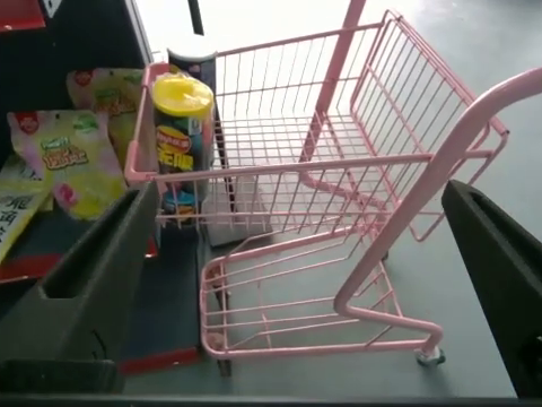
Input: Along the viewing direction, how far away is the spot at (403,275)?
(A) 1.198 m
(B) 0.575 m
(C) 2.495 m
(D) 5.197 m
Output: A
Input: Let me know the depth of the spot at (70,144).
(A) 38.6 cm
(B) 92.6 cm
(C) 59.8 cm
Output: C
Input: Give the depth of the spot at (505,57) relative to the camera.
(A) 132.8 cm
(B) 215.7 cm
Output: B
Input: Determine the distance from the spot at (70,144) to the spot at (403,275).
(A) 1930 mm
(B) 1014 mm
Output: B
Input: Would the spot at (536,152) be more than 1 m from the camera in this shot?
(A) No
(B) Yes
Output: B
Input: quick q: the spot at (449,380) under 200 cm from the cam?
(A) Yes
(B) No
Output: A
